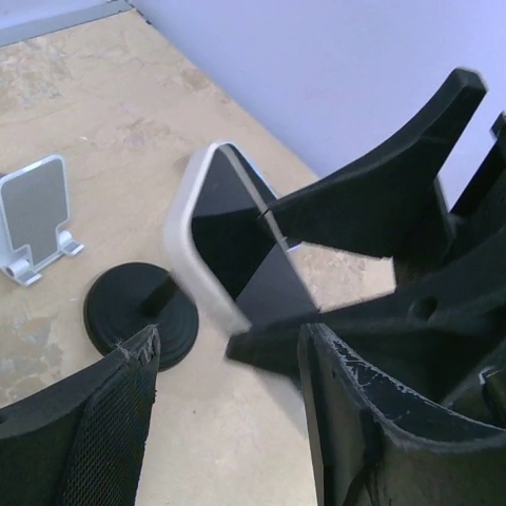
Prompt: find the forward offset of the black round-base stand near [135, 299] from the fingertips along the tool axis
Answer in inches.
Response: Around 7.0 inches to go.

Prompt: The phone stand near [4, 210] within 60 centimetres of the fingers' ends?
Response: yes

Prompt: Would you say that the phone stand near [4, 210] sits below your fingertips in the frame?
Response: No.

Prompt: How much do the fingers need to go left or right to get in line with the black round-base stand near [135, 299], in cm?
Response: About 11.2 centimetres left.

